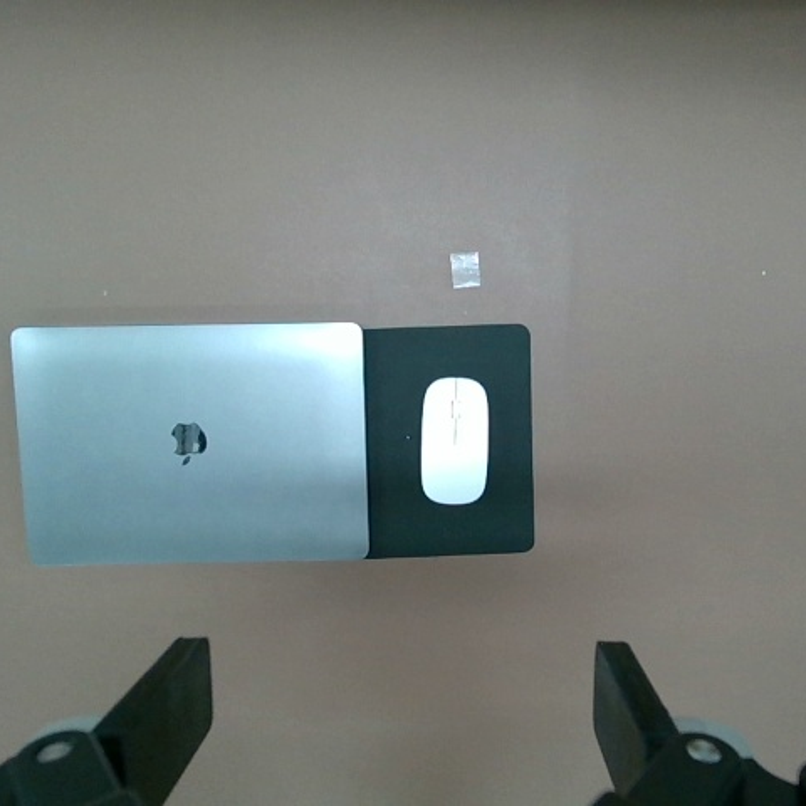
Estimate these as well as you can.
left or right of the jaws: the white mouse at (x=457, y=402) right
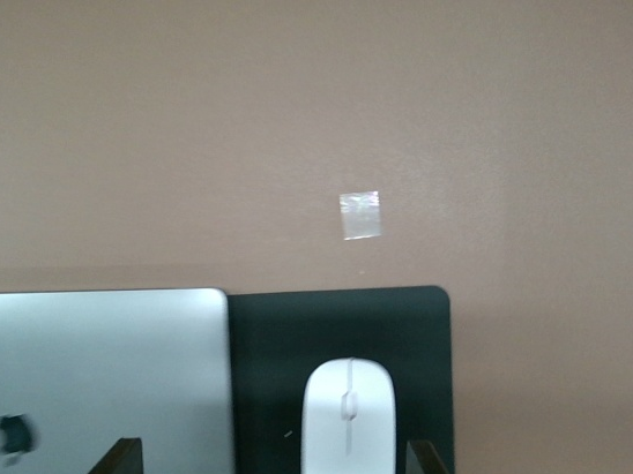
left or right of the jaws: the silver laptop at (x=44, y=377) left
